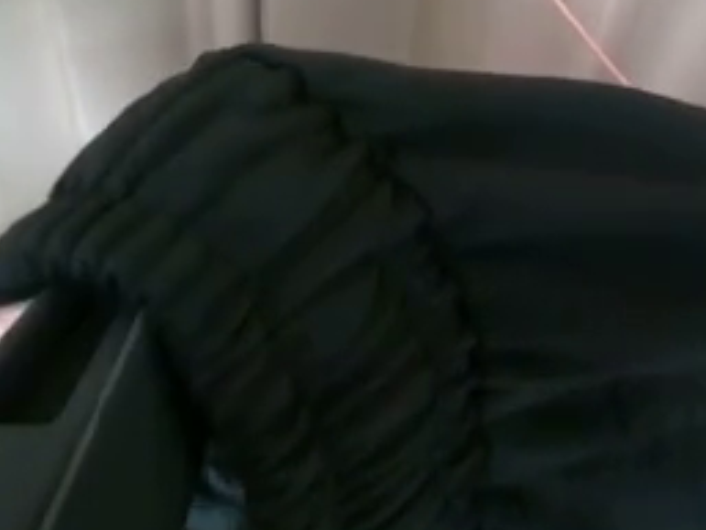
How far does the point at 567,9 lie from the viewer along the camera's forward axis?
73.9cm

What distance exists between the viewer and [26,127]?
3.650ft

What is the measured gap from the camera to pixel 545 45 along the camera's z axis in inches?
30.58

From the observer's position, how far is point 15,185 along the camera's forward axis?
1.240m

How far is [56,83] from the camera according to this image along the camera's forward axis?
1.016 m

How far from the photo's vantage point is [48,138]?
3.675 feet

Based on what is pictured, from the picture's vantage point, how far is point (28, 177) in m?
1.205
